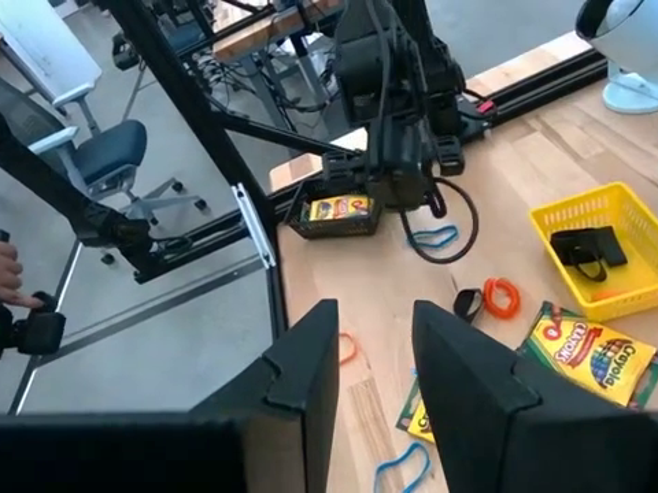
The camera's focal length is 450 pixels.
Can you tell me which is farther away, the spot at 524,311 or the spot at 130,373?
the spot at 130,373

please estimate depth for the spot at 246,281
206.7cm

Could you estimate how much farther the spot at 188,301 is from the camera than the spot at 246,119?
143.3cm

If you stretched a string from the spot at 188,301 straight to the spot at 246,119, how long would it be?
159.8cm

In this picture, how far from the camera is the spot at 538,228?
51.8cm

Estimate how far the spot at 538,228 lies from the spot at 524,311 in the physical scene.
10.0cm

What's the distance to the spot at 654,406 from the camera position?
40.0cm

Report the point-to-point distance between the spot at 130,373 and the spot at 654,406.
197.8cm

